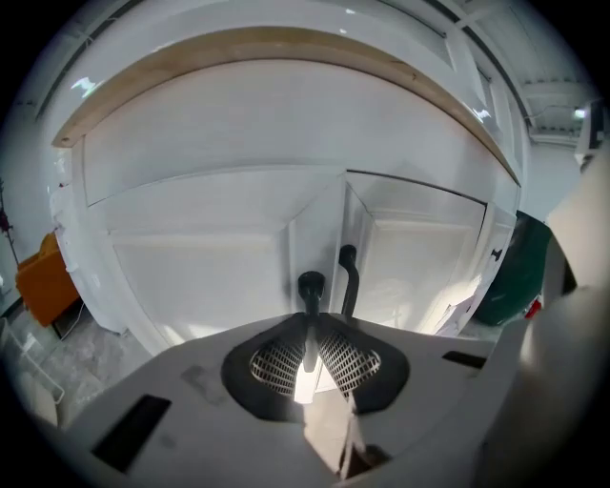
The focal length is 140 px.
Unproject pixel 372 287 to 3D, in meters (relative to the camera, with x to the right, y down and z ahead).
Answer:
(0.074, 0.050, 0.151)

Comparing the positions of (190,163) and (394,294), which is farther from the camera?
(394,294)

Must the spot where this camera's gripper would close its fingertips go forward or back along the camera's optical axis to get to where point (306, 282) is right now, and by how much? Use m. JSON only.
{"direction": "forward", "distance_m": 0.021}

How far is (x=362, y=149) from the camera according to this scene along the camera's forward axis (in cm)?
9.4

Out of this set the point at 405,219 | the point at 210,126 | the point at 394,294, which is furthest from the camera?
the point at 394,294

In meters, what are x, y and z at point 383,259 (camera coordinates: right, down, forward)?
(0.080, 0.017, 0.138)

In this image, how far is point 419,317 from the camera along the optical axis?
21.1cm

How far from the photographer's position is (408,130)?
8.9 centimetres

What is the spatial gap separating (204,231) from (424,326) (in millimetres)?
412

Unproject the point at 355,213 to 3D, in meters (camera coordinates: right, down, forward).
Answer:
(0.040, -0.025, 0.114)

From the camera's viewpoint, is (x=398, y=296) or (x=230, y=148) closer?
(x=230, y=148)

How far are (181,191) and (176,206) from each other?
13mm

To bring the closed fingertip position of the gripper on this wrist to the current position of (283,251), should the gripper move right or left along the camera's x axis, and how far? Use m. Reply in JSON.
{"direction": "left", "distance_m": 0.027}

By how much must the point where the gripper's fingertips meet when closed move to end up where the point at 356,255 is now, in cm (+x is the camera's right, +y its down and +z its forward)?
(3.9, -4.2, 2.1)

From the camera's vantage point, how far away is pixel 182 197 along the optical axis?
0.09 meters

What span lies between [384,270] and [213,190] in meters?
0.18

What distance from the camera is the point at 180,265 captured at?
0.355 feet

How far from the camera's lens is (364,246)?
12.8cm

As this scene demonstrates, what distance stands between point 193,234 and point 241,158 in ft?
0.23

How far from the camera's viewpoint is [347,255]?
0.424ft

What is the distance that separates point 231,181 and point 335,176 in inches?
2.99

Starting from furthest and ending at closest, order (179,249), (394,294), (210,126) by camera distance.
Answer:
(394,294) > (179,249) > (210,126)

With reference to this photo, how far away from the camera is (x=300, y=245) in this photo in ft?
0.41

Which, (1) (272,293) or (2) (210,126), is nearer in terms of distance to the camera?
(2) (210,126)

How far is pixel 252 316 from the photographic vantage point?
14.3 centimetres

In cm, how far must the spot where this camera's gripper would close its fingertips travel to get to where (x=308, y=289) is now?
2.1

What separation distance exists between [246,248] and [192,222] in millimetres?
49
